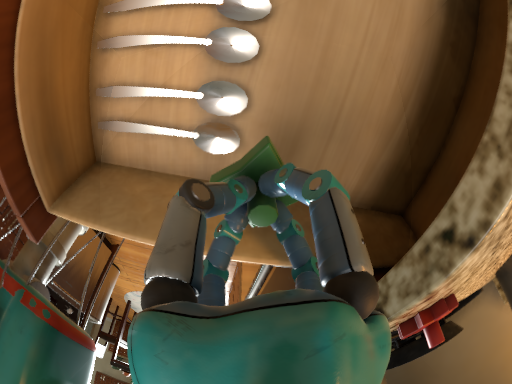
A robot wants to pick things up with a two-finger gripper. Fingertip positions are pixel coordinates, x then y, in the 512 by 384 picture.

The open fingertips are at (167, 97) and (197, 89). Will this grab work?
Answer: No

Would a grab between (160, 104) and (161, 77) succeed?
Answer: Yes

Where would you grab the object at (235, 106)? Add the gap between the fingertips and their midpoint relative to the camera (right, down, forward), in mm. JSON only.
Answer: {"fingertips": [[162, 76], [162, 105]], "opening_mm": 33, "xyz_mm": [-102, -110, 181]}

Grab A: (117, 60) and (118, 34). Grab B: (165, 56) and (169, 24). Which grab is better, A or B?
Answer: B

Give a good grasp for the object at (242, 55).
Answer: [[167, 54], [169, 26]]

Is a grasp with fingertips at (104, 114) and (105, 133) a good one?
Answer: No

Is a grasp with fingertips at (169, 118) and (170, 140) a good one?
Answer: Yes

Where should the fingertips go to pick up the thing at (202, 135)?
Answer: [[160, 114], [161, 141]]

